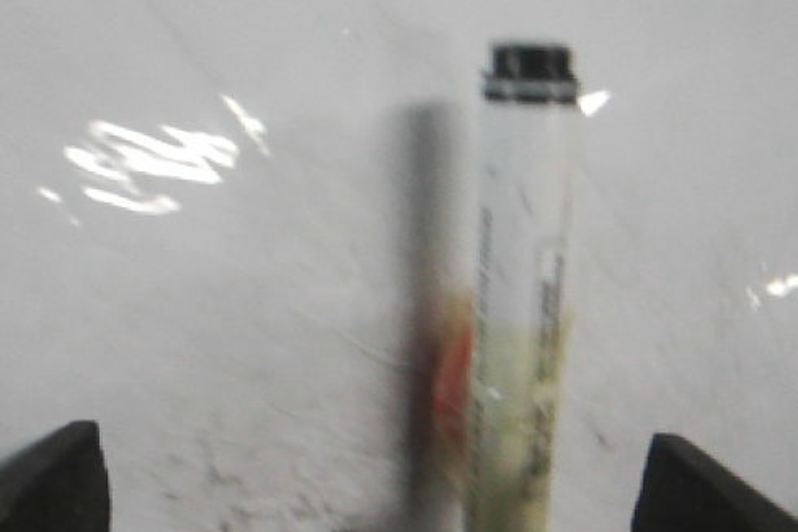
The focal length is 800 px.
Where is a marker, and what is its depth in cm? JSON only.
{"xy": [529, 126], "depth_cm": 12.4}
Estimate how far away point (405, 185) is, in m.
0.146
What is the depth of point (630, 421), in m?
0.195
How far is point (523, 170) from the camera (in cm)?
12.6
